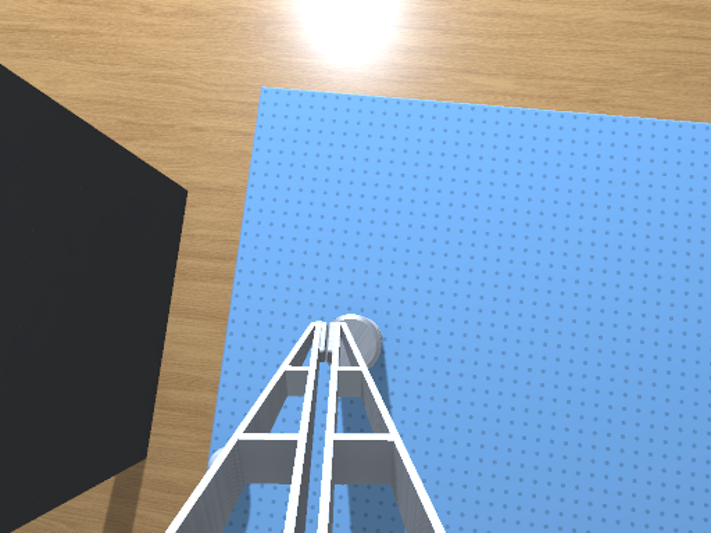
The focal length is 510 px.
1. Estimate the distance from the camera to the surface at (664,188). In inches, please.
22.6 in
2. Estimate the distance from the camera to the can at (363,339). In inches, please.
17.4 in
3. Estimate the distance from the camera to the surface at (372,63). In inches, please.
51.2 in
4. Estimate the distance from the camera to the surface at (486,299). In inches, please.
22.5 in
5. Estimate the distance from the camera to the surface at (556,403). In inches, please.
21.8 in
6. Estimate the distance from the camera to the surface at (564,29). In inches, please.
50.3 in
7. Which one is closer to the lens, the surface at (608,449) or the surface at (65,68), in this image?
The surface at (608,449)
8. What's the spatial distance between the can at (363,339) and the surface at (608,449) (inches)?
12.4 in
